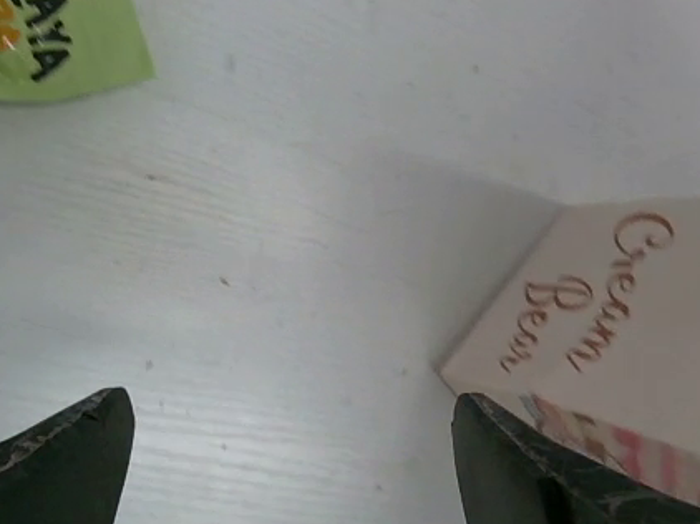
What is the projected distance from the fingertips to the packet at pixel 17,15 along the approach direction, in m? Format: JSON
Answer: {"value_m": 0.123}
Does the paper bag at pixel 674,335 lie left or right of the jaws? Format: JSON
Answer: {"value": "right"}
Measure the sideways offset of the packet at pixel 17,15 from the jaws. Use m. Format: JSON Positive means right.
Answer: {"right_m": -0.088}
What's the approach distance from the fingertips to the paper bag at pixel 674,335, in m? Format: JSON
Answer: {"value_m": 0.062}
